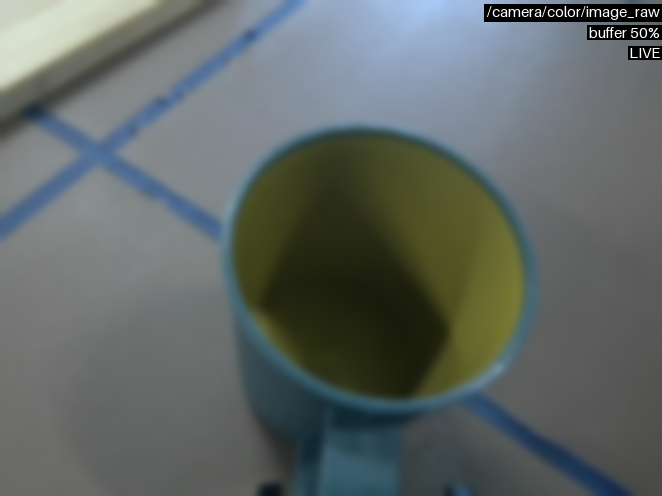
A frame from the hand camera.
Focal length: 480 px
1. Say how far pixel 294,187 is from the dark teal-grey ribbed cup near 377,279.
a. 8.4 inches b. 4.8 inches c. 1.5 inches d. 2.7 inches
d
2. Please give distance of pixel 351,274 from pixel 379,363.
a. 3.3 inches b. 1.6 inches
b
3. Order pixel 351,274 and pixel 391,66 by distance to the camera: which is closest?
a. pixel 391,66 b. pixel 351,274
b
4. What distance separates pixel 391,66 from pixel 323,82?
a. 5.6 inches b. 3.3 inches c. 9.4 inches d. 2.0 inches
d
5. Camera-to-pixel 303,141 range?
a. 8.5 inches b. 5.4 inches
b
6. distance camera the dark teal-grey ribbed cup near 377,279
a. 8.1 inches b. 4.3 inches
a
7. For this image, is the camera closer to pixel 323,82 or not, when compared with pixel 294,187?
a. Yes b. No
b
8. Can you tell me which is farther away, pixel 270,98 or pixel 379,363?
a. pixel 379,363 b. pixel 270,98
b
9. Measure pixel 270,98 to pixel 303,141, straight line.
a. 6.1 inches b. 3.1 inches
a
